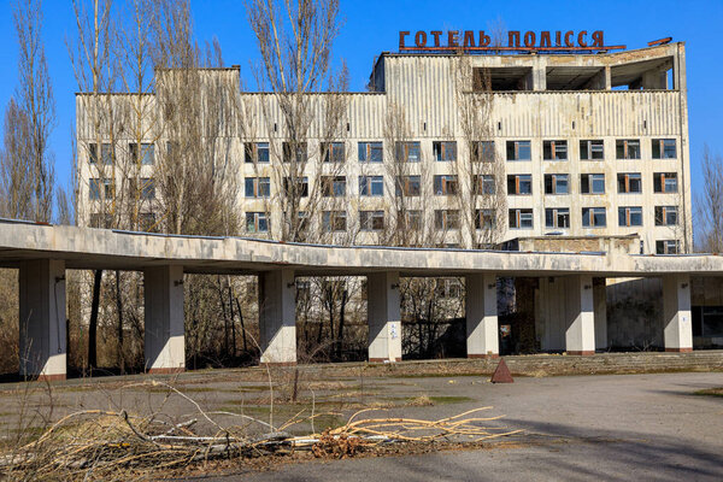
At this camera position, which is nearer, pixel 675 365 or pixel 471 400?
pixel 471 400

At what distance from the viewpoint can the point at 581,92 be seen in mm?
52188

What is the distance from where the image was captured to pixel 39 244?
19922 mm

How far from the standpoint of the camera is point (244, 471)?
9.46 m

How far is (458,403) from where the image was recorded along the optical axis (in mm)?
16750

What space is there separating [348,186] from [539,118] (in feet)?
40.0

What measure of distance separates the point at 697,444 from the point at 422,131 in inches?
1619

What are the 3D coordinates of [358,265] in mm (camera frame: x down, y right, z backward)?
(802, -98, -28219)

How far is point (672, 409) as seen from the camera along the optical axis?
15625 millimetres

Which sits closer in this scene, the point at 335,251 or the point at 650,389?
the point at 650,389

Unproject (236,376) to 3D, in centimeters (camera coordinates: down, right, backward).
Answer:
(378, -347, -2422)

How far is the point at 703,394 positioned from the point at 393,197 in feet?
106

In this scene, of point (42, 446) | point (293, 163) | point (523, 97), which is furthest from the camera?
point (523, 97)

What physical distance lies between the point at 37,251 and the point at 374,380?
976cm

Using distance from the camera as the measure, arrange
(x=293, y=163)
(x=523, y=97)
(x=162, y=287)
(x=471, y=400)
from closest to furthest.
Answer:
(x=471, y=400), (x=162, y=287), (x=293, y=163), (x=523, y=97)

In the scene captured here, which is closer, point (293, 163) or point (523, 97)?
point (293, 163)

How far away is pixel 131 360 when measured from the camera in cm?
2927

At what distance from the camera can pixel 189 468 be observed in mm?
9539

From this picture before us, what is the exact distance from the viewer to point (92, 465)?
8.66 meters

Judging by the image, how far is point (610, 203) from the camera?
2085 inches

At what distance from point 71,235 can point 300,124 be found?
19.4 meters

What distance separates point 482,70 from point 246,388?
36350 mm

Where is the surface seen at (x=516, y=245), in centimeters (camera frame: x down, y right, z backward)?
(19, 687, -3859)
